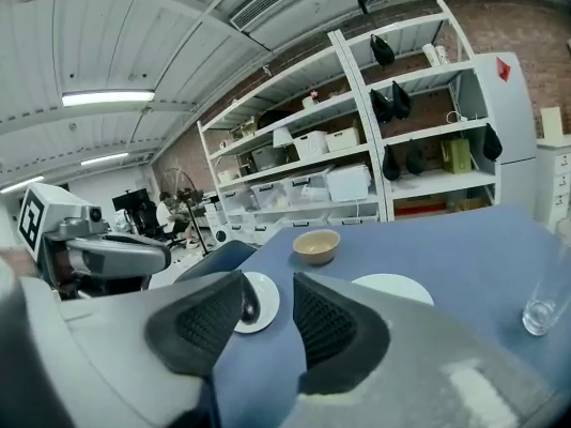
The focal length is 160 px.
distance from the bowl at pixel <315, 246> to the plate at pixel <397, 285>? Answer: 232mm
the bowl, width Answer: 112mm
